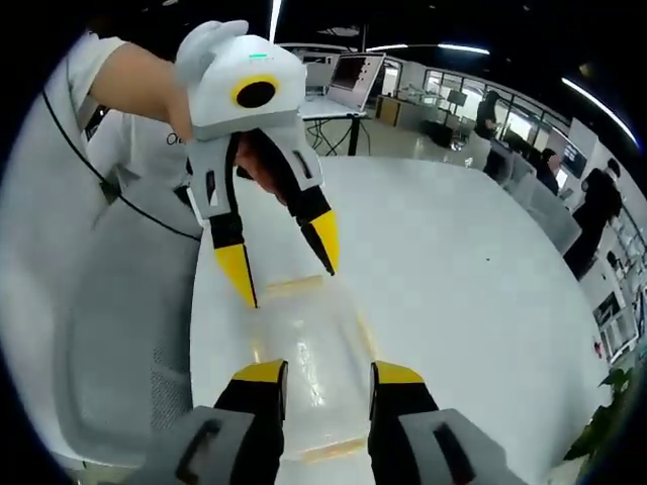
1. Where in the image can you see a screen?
(354, 76)
